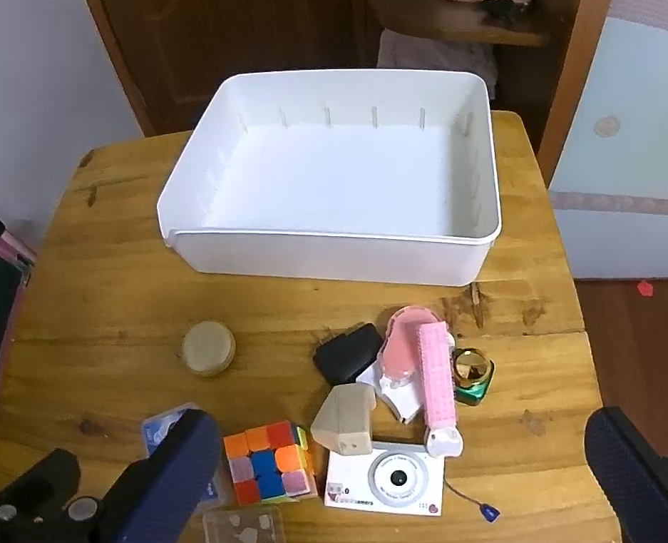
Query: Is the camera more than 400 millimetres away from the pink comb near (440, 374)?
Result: Nope.
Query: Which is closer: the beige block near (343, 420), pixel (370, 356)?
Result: beige block near (343, 420)
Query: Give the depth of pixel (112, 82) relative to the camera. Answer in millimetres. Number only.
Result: 1256
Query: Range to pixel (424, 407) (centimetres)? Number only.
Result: 30.8
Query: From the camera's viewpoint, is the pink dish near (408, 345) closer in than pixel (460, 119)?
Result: Yep.
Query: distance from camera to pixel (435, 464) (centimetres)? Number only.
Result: 29.6
